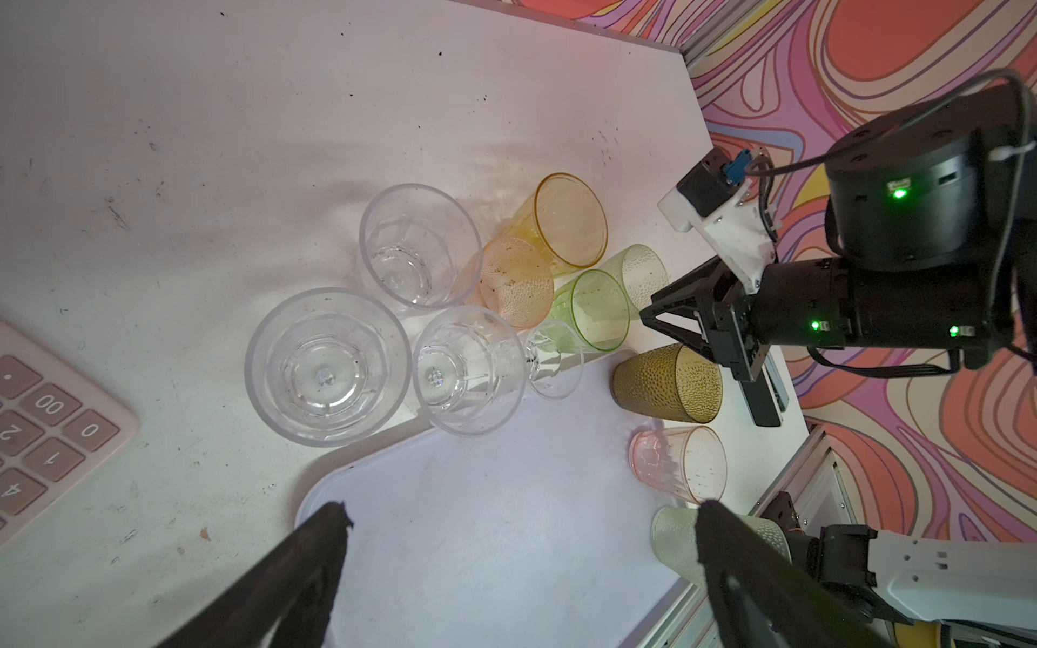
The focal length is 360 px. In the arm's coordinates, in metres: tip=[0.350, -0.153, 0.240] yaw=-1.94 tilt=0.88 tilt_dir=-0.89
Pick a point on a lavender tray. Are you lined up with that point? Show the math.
Lavender tray: at (477, 533)
Spot straight below the gripper: (367, 461)
Gap right in the image ≈ 0.096 m
Gap up in the image ≈ -0.059 m
Image right, in the arm's axes = (cos(yaw), sin(yaw)) = (cos(-1.94), sin(-1.94)) = (-0.361, -0.933)
Image up, in the arm's axes = (-sin(yaw), cos(yaw)) = (0.933, -0.361)
Move = gap right × image right + gap up × image up = 0.096 × (-0.361, -0.933) + (-0.059) × (0.933, -0.361) = (-0.090, -0.068) m
Target = tip + move = (0.350, -0.153) + (-0.090, -0.068) = (0.260, -0.221) m
Length of the move = √((-0.090)² + (-0.068)²) = 0.113 m
Lined up (within 0.02 m)? 0.113 ≥ 0.02, so no
